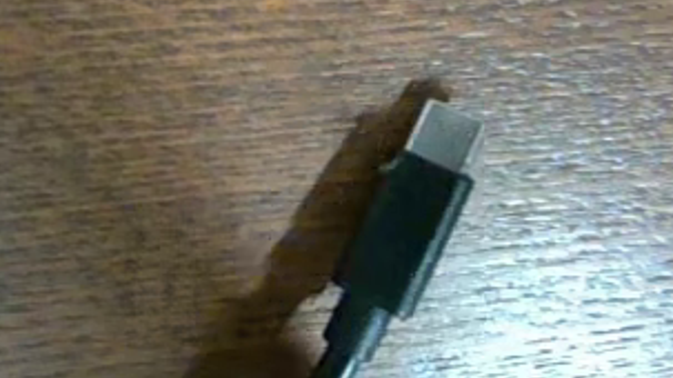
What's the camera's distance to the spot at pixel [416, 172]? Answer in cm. Approximately 9 centimeters.
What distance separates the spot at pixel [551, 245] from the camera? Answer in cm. Approximately 10 centimeters.
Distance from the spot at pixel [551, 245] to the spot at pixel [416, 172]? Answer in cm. Approximately 3 centimeters.
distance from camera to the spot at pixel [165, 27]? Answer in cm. Approximately 8 centimeters.
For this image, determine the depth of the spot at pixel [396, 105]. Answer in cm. Approximately 9 centimeters.
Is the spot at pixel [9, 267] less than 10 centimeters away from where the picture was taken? Yes.
